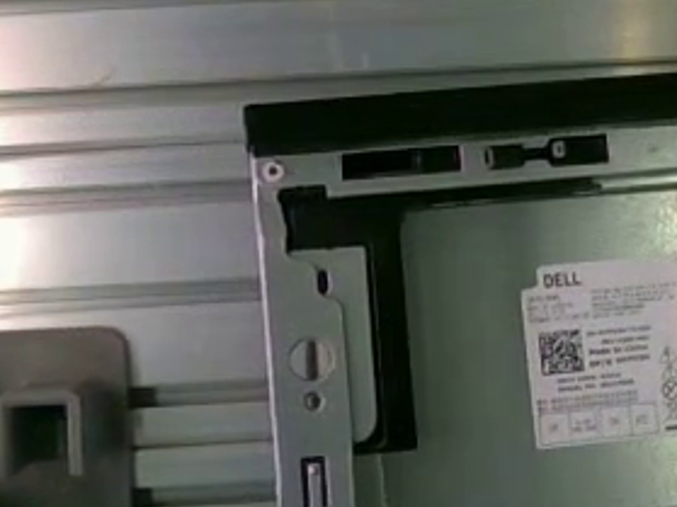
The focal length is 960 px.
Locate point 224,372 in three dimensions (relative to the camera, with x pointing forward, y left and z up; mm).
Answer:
(379, 45, -47)

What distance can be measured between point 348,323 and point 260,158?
0.136 feet

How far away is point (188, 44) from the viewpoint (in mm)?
380

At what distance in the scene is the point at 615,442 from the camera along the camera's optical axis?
228 mm

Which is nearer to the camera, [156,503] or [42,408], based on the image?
[42,408]

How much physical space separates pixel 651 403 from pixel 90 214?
0.763 ft

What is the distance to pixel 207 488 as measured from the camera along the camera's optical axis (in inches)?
14.90

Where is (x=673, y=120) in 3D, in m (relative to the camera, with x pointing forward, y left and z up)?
(0.219, -0.076, 0.030)

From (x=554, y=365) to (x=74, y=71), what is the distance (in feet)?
0.78

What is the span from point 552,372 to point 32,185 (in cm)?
23.3

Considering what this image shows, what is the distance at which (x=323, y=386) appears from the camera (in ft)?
0.69

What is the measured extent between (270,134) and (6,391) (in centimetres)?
21.1

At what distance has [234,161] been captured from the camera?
1.250 ft

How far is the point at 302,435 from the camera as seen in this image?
20.8cm

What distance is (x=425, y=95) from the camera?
0.22 meters

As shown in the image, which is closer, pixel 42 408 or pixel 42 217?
pixel 42 408

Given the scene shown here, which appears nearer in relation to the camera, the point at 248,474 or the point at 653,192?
the point at 653,192

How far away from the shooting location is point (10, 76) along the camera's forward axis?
375 mm

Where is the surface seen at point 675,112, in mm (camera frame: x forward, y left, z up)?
(219, -76, 32)

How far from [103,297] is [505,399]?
0.20 metres

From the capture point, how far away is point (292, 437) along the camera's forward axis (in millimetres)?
208

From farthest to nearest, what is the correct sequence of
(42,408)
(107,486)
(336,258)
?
1. (107,486)
2. (42,408)
3. (336,258)

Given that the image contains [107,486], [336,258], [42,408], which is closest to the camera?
[336,258]
